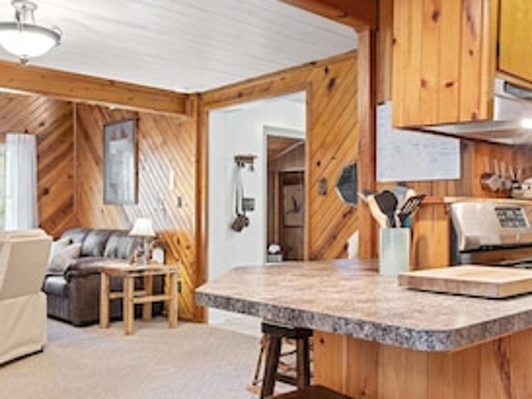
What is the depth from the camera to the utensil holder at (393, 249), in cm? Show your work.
Edge pixels: (395, 227), (394, 277)
True span parallel to the image plane: about 17.2 cm
Apparent span = sqrt((395 - 394)^2 + (277 - 227)^2) = 50 px
Focal length: about 570 px
Depth = focal length * true span / apparent span = 570 * 17.2 / 50 = 196.1 cm
